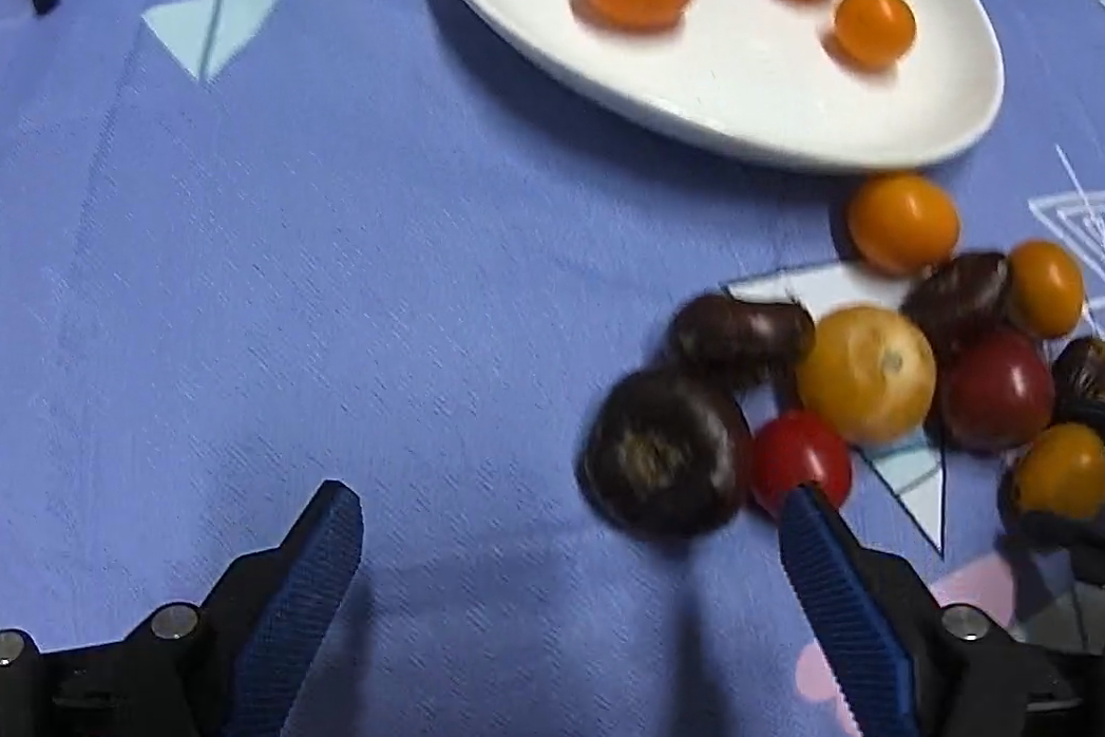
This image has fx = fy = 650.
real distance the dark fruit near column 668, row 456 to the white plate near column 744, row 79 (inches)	6
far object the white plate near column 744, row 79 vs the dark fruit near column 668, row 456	white plate
